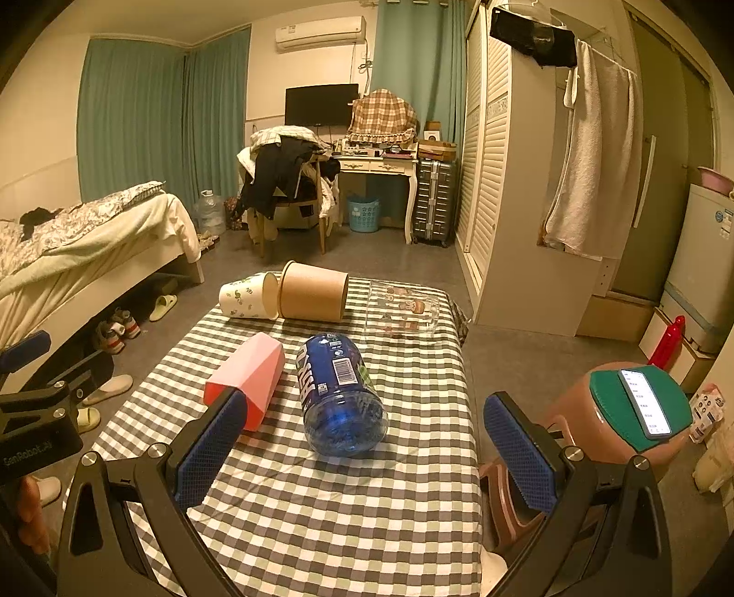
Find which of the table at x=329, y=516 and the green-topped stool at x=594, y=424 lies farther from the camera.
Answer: The green-topped stool
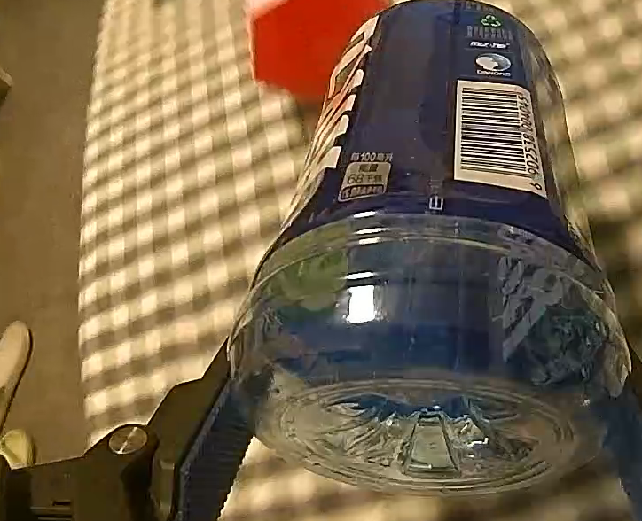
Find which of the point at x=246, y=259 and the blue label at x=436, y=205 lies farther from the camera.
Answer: The point at x=246, y=259
